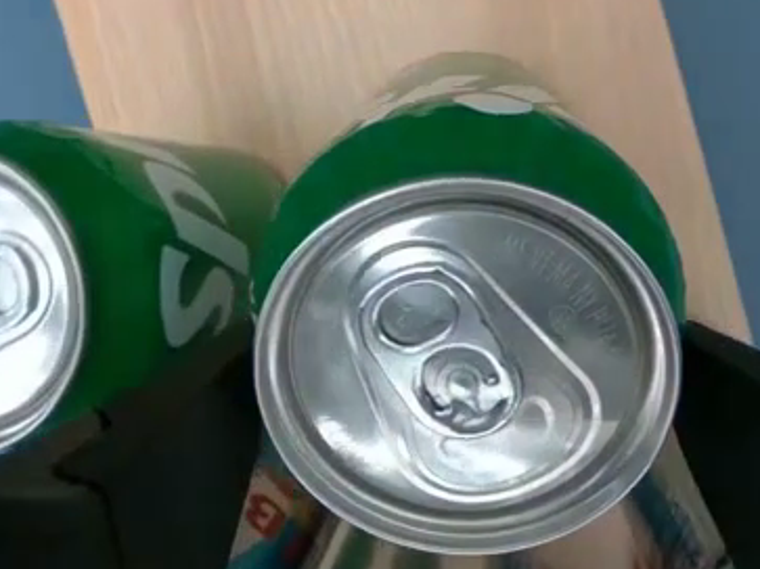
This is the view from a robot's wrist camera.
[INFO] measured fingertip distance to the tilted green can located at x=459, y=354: 1.9cm
